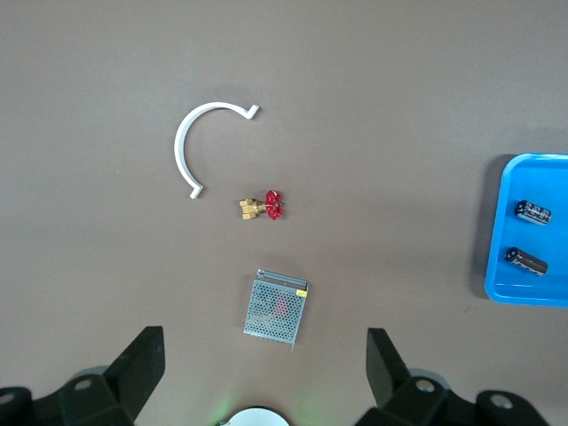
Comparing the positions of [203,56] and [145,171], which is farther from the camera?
[145,171]

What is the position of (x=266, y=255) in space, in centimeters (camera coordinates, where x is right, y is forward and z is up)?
(-3.8, 65.2, -7.3)

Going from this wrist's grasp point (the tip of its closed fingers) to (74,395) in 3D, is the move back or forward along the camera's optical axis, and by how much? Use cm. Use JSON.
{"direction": "back", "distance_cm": 6.5}

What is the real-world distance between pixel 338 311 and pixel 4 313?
2.271 feet

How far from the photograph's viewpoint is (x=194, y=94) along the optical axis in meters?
0.604

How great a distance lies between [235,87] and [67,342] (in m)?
0.627

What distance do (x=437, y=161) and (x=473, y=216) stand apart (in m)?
0.120

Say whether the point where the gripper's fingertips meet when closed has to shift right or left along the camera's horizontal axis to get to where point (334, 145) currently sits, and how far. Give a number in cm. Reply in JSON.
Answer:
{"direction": "right", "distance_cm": 9.3}

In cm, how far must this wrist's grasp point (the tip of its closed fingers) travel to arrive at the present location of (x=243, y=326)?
54.9

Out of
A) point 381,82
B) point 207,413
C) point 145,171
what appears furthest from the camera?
point 207,413

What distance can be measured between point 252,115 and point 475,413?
1.812 feet

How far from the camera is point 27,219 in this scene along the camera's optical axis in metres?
0.671

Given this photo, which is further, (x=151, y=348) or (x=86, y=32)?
(x=86, y=32)

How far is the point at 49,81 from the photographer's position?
61.7 cm

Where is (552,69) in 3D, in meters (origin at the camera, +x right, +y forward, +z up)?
(0.434, 0.558, 0.240)

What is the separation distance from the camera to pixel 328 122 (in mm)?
598

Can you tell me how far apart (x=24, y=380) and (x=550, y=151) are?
1.135 m

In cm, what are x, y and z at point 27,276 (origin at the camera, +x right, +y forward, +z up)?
(-53.0, 69.5, -12.2)

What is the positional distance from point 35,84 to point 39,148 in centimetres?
11.4

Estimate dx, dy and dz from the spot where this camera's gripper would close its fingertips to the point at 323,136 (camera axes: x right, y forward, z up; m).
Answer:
(0.075, 0.438, 0.203)

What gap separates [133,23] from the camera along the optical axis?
58.8 centimetres

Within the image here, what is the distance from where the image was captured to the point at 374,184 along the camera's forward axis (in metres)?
0.613

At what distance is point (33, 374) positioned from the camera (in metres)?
0.739

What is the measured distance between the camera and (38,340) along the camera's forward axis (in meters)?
0.722

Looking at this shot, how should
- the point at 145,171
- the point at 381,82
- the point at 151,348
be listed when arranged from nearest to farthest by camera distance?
the point at 151,348 < the point at 381,82 < the point at 145,171

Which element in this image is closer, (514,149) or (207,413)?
(514,149)

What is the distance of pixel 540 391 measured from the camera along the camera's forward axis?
666 mm
